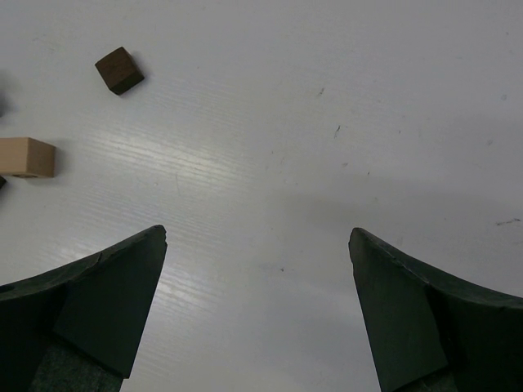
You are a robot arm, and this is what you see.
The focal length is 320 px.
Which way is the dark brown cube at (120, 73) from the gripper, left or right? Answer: left
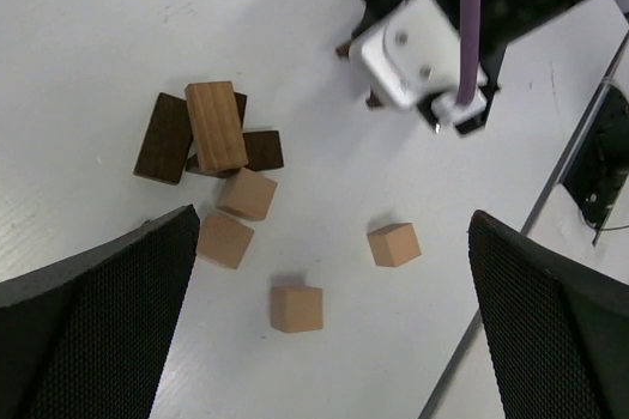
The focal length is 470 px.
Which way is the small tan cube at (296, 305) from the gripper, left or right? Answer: left
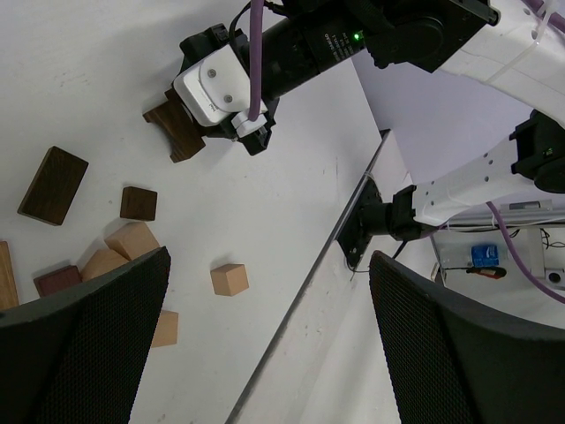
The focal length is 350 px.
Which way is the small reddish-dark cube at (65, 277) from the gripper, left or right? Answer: left
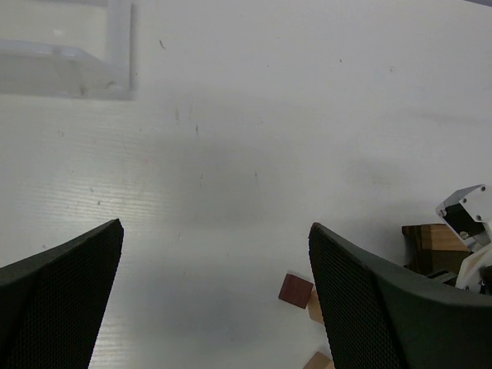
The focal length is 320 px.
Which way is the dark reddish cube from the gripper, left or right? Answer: right
